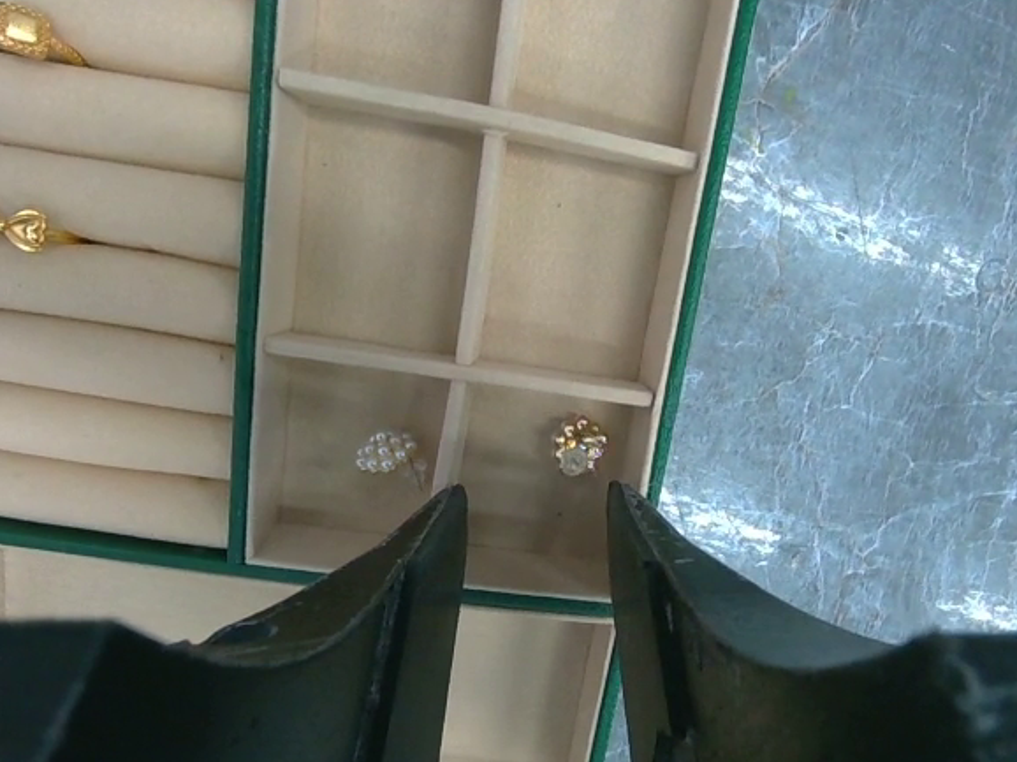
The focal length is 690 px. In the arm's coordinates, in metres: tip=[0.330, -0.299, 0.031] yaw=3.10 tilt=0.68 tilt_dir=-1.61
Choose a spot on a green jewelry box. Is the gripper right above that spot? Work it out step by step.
Green jewelry box: pixel (486, 168)
Going straight down, the gripper lands at: (535, 482)
Error right in the picture ≈ -0.009 m
Error up in the picture ≈ 0.069 m
Picture right, in the arm's axes = (cos(yaw), sin(yaw)) = (cos(3.10), sin(3.10)) = (-0.999, 0.042)
Picture up, in the arm's axes = (-sin(yaw), cos(yaw)) = (-0.042, -0.999)
Move = error right * picture right + error up * picture up = -0.009 * (-0.999, 0.042) + 0.069 * (-0.042, -0.999) = (0.006, -0.069) m
New position = tip + move = (0.330, -0.299) + (0.006, -0.069) = (0.336, -0.368) m
Distance to move = sqrt(0.006^2 + (-0.069)^2) = 0.069 m
Lined up (within 0.02 m)? 0.069 >= 0.02, so no
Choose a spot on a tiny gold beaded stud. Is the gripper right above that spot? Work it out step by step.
Tiny gold beaded stud: pixel (579, 440)
Going straight down, the gripper lands at: (535, 482)
Error right in the picture ≈ 0.011 m
Error up in the picture ≈ 0.010 m
Picture right, in the arm's axes = (cos(yaw), sin(yaw)) = (cos(3.10), sin(3.10)) = (-0.999, 0.042)
Picture up, in the arm's axes = (-sin(yaw), cos(yaw)) = (-0.042, -0.999)
Move = error right * picture right + error up * picture up = 0.011 * (-0.999, 0.042) + 0.010 * (-0.042, -0.999) = (-0.011, -0.010) m
New position = tip + move = (0.330, -0.299) + (-0.011, -0.010) = (0.319, -0.309) m
Distance to move = sqrt((-0.011)^2 + (-0.010)^2) = 0.015 m
Lined up (within 0.02 m)? 0.015 < 0.02, so yes
